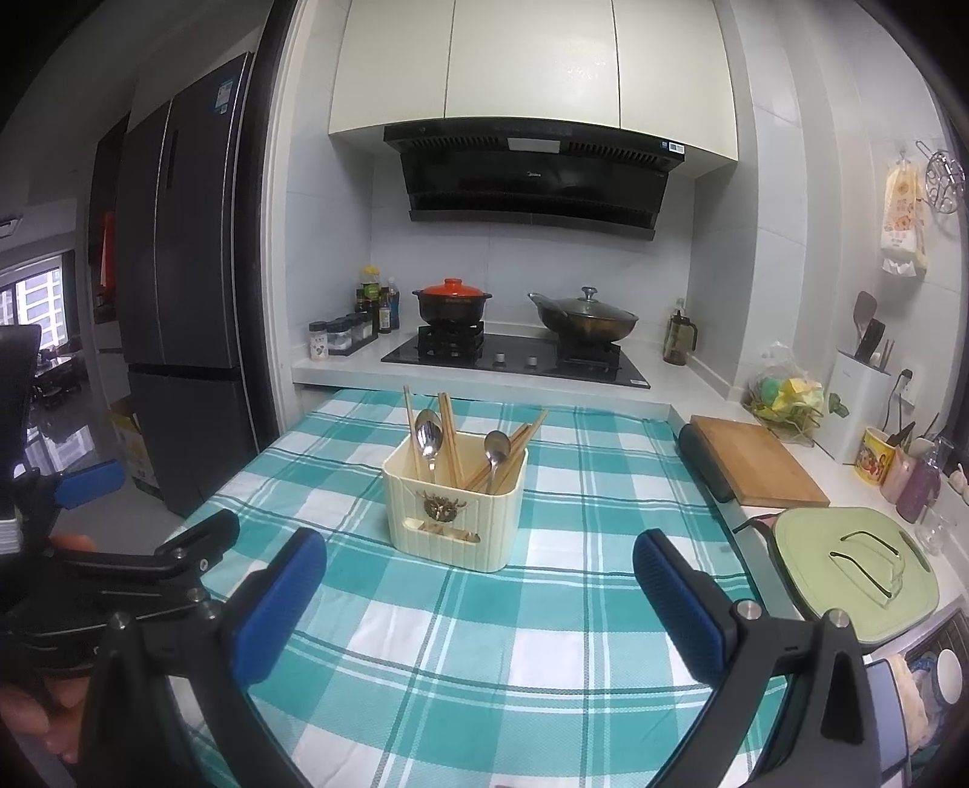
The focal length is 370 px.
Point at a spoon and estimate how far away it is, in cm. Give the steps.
Location: (429, 425)
Opposite edges: (425, 408), (434, 468)
Apparent span = √((434 − 425)² + (468 − 408)²) = 61 px
Real span ≈ 8.1 cm
Depth = focal length × real span ÷ apparent span = 370 × 8.1 ÷ 61 = 49.1 cm
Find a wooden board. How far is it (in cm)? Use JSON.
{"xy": [762, 471], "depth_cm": 50.3}
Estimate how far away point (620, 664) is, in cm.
30.7
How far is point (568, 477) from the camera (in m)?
0.633
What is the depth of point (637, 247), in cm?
117.4
